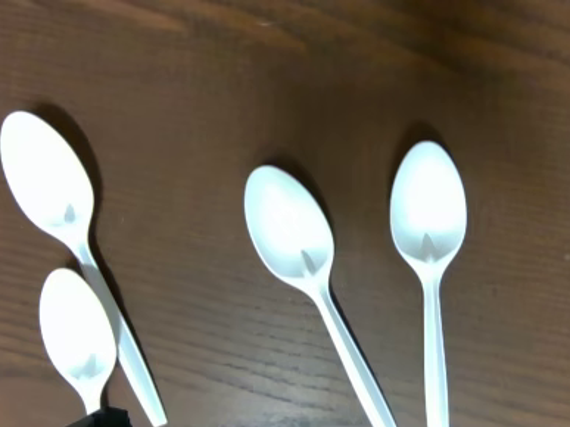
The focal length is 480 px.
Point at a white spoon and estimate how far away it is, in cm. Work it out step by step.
Location: (74, 321)
Endpoints: (48, 350), (111, 329)
Span in the image = sqrt((111 - 48)^2 + (350 - 329)^2) = 66 px
Real span: about 3.5 cm
Distance = focal length * real span / span in the image = 480 * 3.5 / 66 = 25.5 cm
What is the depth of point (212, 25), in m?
0.238
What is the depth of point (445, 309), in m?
0.247
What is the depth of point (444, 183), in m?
0.229
